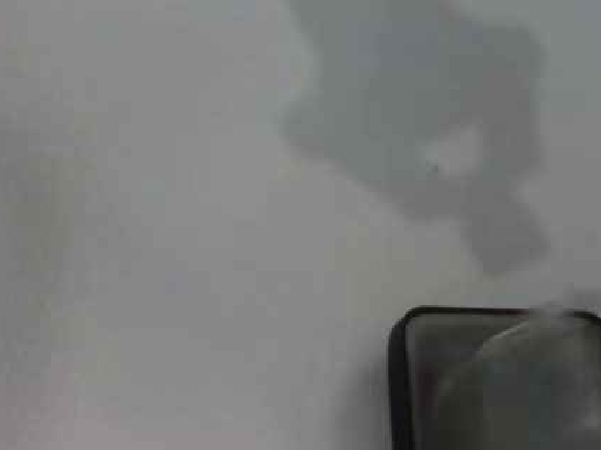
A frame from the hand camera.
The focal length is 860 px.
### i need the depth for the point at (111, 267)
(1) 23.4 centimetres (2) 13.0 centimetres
1

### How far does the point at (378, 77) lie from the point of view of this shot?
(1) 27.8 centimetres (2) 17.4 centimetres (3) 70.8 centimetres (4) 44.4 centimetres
1

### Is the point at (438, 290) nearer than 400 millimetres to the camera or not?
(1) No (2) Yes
2

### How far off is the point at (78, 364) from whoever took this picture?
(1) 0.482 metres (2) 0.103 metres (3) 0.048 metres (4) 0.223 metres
4

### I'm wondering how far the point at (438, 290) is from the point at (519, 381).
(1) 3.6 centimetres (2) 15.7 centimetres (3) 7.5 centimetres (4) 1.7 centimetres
1

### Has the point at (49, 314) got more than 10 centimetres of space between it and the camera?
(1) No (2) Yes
2

